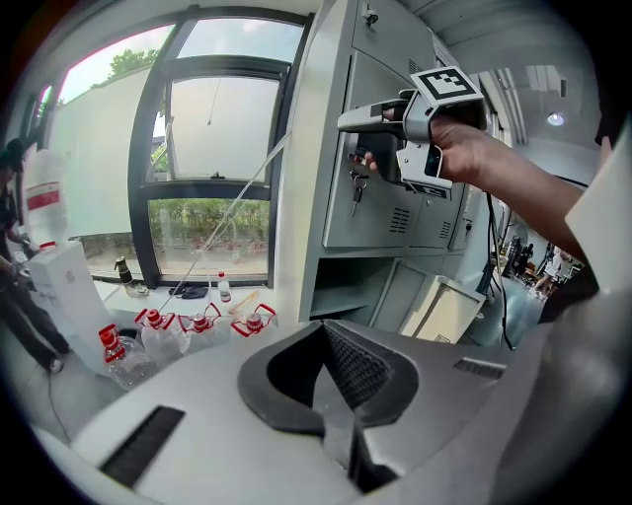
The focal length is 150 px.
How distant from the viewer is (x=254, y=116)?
70.1cm

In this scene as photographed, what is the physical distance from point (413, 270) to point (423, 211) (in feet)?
0.577

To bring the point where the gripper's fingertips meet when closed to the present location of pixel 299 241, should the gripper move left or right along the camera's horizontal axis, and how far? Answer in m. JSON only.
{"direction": "left", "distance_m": 0.050}

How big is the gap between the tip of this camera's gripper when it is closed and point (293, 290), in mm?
301

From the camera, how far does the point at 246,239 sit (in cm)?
101.3

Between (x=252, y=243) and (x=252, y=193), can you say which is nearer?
(x=252, y=193)

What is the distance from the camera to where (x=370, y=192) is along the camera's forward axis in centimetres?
29.5

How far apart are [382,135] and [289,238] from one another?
0.345 m

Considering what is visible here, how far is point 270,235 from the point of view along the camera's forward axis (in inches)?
36.81

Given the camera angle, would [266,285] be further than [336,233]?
Yes

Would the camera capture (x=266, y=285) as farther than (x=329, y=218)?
Yes

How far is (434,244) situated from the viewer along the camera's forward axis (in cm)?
46.1

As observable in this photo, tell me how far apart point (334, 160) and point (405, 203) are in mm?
220

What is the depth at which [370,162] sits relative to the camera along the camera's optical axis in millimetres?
218

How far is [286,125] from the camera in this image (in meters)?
0.687

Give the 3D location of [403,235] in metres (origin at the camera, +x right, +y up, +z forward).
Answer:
(0.236, 0.040, 0.378)

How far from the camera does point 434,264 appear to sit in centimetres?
51.1

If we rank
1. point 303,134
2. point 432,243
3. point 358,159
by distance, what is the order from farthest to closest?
point 432,243 > point 303,134 > point 358,159

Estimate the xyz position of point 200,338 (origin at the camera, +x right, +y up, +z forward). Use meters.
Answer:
(-0.544, -0.416, 0.527)

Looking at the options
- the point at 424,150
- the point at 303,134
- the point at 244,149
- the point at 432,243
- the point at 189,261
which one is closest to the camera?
the point at 424,150

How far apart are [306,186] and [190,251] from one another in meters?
1.073

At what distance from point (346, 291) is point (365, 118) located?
54.0 centimetres

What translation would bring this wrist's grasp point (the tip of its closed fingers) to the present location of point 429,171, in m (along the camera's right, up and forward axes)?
(0.111, 0.138, 0.016)

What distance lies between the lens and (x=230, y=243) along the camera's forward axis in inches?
39.29

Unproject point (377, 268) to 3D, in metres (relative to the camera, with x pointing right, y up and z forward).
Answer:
(0.209, -0.067, 0.498)

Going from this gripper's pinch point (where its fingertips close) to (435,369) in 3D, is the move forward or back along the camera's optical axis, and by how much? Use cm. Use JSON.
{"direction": "back", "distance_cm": 6.8}

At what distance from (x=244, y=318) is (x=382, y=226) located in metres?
0.755
